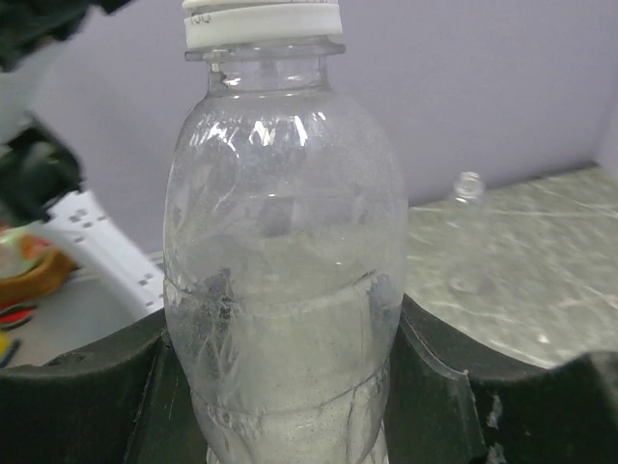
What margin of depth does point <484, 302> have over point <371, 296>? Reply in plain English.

The depth gap between point <371, 296> and the farther point <484, 302> is 54.2 cm.

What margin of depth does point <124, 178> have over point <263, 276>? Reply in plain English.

The depth gap between point <263, 276> and the farther point <124, 178> is 66.9 cm.

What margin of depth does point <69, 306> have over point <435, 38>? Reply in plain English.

The depth gap between point <435, 38> and the farther point <69, 306> is 17.6 cm.

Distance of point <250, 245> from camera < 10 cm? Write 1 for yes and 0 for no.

1

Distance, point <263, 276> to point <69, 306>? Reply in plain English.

The Euclidean distance from point <263, 276> to point <69, 306> measures 87.1 cm.

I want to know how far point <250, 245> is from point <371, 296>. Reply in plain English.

Measured in 3D, the distance from point <250, 245> to point <371, 296> is 2.9 cm.

